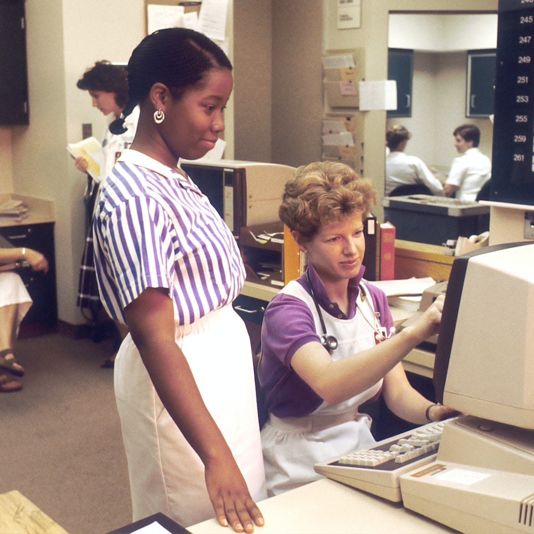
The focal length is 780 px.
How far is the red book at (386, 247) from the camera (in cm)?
280.9
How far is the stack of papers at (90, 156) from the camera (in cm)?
449.2
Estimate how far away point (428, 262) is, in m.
2.871
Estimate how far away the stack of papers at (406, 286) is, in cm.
269.3
